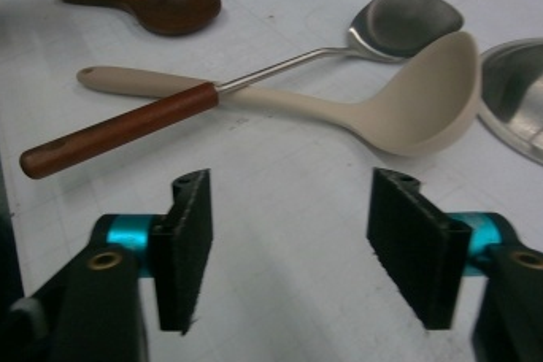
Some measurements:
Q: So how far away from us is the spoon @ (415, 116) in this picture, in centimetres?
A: 20.8 centimetres
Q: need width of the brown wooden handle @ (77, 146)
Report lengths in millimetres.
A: 17 millimetres
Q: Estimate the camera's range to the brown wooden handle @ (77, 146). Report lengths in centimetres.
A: 20.3 centimetres
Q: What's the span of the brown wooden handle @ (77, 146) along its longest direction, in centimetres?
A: 12.2 centimetres
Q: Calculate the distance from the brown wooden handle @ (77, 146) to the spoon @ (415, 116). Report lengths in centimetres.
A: 20.3 centimetres
